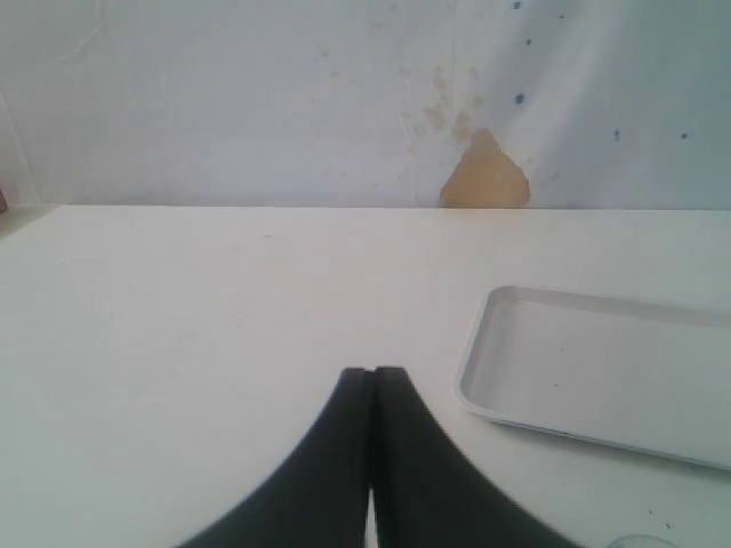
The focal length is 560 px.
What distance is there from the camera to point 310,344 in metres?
0.473

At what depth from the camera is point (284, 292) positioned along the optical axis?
0.551 m

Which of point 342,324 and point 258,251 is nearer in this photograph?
point 342,324

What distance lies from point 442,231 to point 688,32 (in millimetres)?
321

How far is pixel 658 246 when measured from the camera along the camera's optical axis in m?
0.600

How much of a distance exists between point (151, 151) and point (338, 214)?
26.8 cm

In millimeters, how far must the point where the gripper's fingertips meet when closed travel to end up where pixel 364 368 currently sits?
323

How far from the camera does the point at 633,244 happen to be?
603 mm

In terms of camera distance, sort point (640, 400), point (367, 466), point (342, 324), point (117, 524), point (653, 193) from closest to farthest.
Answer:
point (367, 466) → point (117, 524) → point (640, 400) → point (342, 324) → point (653, 193)

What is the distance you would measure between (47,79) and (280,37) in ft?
1.055

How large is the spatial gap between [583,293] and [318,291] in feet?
0.803

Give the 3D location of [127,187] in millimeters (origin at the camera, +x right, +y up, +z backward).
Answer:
(-331, 86, -793)

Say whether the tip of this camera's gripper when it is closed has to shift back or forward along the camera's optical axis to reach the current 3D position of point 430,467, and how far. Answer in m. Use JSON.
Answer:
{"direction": "back", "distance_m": 0.041}

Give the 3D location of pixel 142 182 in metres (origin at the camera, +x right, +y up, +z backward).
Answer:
(-0.307, 0.092, -0.783)

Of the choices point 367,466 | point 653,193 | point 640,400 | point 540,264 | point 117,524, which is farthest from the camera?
point 653,193

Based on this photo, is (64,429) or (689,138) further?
(689,138)

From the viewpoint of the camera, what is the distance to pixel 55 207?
0.803m

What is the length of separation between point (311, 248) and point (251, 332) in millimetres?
170

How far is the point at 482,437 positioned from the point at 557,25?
44.2cm

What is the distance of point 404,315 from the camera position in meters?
0.504

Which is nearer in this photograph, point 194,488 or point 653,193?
point 194,488

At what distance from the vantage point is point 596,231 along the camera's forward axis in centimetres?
64.0

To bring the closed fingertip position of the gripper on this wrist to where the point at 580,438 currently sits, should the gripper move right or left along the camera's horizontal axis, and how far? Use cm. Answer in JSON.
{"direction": "right", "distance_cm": 13.7}

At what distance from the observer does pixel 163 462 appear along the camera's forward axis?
36.6cm

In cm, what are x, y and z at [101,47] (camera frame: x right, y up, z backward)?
(-32.2, 24.7, -69.7)

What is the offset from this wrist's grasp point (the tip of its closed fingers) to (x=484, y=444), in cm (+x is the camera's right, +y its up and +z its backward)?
(7.7, -9.5, -24.5)

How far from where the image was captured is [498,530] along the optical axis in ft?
0.206
